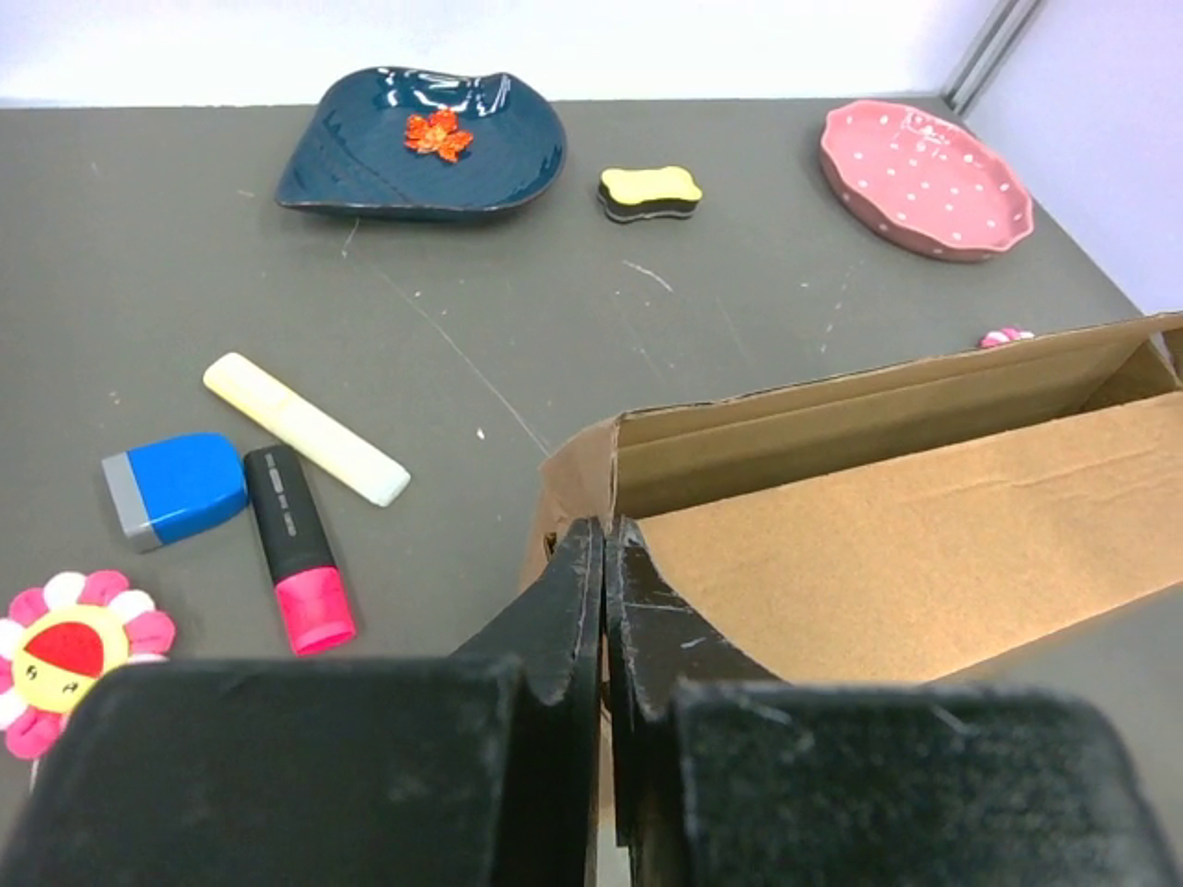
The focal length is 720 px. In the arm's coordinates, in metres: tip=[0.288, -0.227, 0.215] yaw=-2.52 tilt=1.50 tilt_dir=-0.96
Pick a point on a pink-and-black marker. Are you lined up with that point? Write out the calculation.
Pink-and-black marker: at (309, 590)
Where the gripper would land, going straight down: (605, 537)
Error right in the picture ≈ -0.089 m
Error up in the picture ≈ 0.059 m (as if seen from straight overhead; perspective puts the point's pixel below the landing spot)
Picture right, in the arm's axes = (cos(yaw), sin(yaw)) = (cos(-2.52), sin(-2.52)) = (-0.813, -0.582)
Picture up, in the arm's axes = (-sin(yaw), cos(yaw)) = (0.582, -0.813)
Move = error right × picture right + error up × picture up = -0.089 × (-0.813, -0.582) + 0.059 × (0.582, -0.813) = (0.107, 0.004) m
Goal = tip + move = (0.288, -0.227) + (0.107, 0.004) = (0.395, -0.223) m
Length of the move = √(0.107² + 0.004²) = 0.107 m
Lined up (within 0.02 m)? 0.107 ≥ 0.02, so no
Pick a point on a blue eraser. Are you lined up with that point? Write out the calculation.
Blue eraser: at (174, 488)
Where the gripper would land, going straight down: (605, 537)
Error right in the picture ≈ -0.156 m
Error up in the picture ≈ 0.098 m
Picture right, in the arm's axes = (cos(yaw), sin(yaw)) = (cos(-2.52), sin(-2.52)) = (-0.813, -0.582)
Picture up, in the arm's axes = (-sin(yaw), cos(yaw)) = (0.582, -0.813)
Move = error right × picture right + error up × picture up = -0.156 × (-0.813, -0.582) + 0.098 × (0.582, -0.813) = (0.184, 0.011) m
Goal = tip + move = (0.288, -0.227) + (0.184, 0.011) = (0.472, -0.216) m
Length of the move = √(0.184² + 0.011²) = 0.184 m
Lined up (within 0.02 m)? 0.184 ≥ 0.02, so no
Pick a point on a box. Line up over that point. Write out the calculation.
Box: at (906, 522)
Where the gripper would land, going straight down: (605, 537)
Error right in the picture ≈ 0.091 m
Error up in the picture ≈ 0.029 m
Picture right, in the arm's axes = (cos(yaw), sin(yaw)) = (cos(-2.52), sin(-2.52)) = (-0.813, -0.582)
Picture up, in the arm's axes = (-sin(yaw), cos(yaw)) = (0.582, -0.813)
Move = error right × picture right + error up × picture up = 0.091 × (-0.813, -0.582) + 0.029 × (0.582, -0.813) = (-0.057, -0.077) m
Goal = tip + move = (0.288, -0.227) + (-0.057, -0.077) = (0.231, -0.304) m
Length of the move = √((-0.057)² + (-0.077)²) = 0.096 m
Lined up to begin with (within 0.02 m)? 0.096 ≥ 0.02, so no
